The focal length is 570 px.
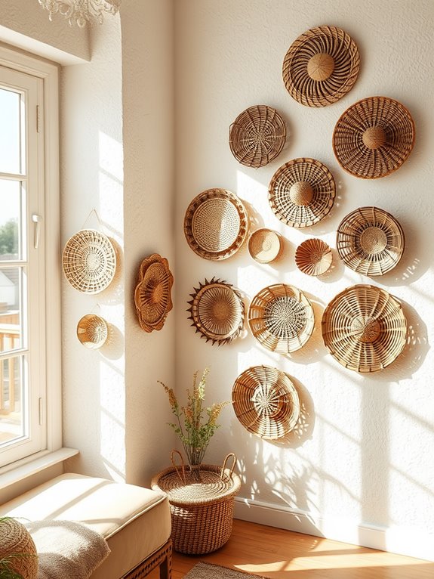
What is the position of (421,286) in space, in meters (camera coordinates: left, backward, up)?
(-0.93, -2.59, 0.01)

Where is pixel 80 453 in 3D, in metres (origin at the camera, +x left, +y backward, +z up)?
(0.68, -2.85, -0.81)

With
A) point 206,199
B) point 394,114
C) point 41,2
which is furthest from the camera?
point 206,199

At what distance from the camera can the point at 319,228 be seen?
279cm

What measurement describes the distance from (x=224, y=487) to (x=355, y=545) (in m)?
0.69

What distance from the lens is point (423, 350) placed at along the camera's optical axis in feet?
8.52

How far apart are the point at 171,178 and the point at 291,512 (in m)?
1.86

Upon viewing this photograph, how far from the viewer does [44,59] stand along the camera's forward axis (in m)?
2.65

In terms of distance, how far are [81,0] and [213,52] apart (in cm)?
151

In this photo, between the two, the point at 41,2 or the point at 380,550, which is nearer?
the point at 41,2

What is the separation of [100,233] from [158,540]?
1374mm

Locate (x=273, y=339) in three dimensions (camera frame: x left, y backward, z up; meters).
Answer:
(-0.29, -2.90, -0.25)

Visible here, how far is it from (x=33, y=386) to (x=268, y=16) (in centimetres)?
214

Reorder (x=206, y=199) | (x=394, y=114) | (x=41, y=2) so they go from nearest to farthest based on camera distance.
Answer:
(x=41, y=2) < (x=394, y=114) < (x=206, y=199)

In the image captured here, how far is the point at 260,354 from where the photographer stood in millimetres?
2975

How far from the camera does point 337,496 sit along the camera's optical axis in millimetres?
2828

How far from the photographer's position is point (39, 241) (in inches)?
106

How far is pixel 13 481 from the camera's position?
2438 mm

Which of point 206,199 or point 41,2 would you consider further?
point 206,199

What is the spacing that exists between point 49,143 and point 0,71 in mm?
387

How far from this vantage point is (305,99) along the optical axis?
2.75m

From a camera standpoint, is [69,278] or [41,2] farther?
[69,278]

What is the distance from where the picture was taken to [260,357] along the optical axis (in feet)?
9.77
